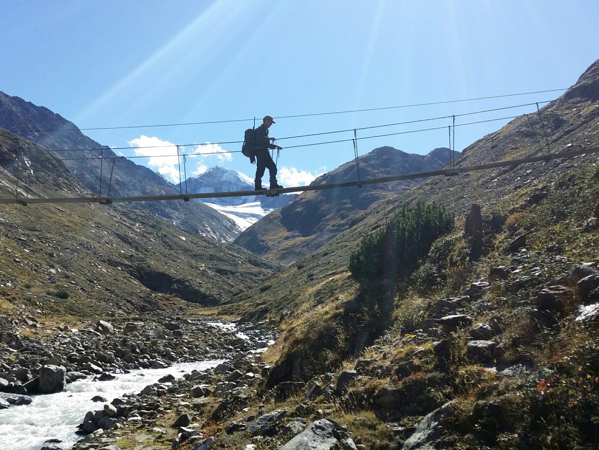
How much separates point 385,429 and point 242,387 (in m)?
7.32

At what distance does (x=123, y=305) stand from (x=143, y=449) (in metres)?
47.2

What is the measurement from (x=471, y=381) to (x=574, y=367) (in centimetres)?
142

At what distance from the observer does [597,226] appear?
1266 cm

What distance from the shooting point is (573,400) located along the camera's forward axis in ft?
19.3

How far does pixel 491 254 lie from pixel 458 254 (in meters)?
1.81

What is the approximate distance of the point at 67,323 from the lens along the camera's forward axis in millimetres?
32084

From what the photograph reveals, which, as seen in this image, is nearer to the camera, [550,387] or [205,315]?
[550,387]

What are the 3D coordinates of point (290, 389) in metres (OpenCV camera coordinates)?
(-0.23, 3.87, 11.00)

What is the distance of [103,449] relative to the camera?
9631mm

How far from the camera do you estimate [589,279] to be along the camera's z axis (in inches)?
320

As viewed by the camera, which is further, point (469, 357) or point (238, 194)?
point (238, 194)

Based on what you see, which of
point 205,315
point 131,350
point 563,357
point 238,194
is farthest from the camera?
point 205,315

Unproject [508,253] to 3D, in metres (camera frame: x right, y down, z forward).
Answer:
(6.35, 0.85, 14.70)

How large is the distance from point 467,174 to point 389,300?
1300 inches

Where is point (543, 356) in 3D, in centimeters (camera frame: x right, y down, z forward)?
(351, 190, 701)

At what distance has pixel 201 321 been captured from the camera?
48246mm

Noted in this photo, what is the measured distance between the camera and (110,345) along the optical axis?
82.1 ft

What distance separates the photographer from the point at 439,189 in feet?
159

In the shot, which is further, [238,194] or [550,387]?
[238,194]

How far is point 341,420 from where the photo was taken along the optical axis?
7.75m

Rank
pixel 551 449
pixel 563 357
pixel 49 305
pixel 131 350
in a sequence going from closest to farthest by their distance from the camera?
pixel 551 449
pixel 563 357
pixel 131 350
pixel 49 305

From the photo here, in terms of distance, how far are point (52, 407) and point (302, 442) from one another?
1175 centimetres
